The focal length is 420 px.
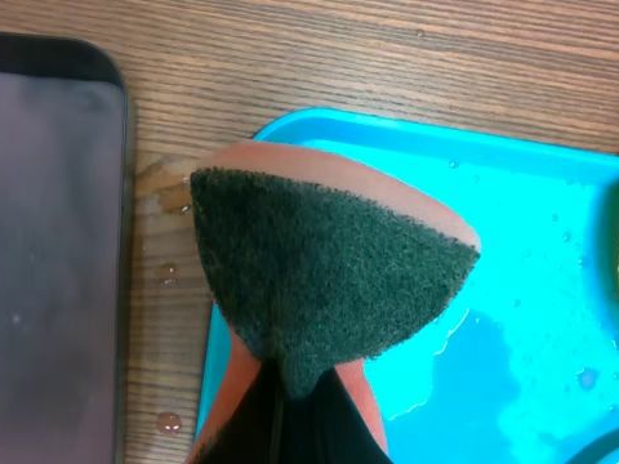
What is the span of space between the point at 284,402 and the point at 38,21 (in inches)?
9.75

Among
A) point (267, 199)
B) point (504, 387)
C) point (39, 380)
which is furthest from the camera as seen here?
point (504, 387)

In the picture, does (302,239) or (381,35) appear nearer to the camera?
(302,239)

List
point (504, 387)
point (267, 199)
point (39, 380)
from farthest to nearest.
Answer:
point (504, 387) → point (39, 380) → point (267, 199)

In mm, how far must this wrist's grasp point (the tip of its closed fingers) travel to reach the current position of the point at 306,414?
18

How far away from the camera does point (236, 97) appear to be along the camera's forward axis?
23.4cm

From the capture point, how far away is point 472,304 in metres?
0.256

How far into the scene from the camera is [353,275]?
73 millimetres

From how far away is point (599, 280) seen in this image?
263 mm

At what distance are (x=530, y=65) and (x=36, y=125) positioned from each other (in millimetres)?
283

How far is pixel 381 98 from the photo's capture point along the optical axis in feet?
0.795

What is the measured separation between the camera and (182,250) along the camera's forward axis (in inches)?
9.34

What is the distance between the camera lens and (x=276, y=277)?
0.073 meters

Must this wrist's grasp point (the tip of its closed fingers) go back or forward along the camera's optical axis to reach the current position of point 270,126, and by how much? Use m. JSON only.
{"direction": "forward", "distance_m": 0.126}

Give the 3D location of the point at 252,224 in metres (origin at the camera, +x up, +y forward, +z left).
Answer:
(0.001, 0.072, 0.010)

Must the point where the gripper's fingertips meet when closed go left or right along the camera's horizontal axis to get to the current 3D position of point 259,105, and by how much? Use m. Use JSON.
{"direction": "left", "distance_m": 0.024}

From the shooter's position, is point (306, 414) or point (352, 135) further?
point (352, 135)

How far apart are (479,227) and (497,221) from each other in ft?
0.038

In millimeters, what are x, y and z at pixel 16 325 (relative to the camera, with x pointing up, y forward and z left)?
(-53, 229, 166)

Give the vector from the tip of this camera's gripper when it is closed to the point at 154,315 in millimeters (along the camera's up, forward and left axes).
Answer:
(-14, 143, 86)

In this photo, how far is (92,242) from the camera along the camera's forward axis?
0.229 meters

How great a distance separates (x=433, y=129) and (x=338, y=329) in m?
0.186

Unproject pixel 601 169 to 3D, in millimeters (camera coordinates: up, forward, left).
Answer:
(37, 248, -171)

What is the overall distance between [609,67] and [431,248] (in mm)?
261

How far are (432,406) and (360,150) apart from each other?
0.532ft

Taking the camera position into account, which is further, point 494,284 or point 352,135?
point 494,284

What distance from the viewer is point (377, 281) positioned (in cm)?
7.3
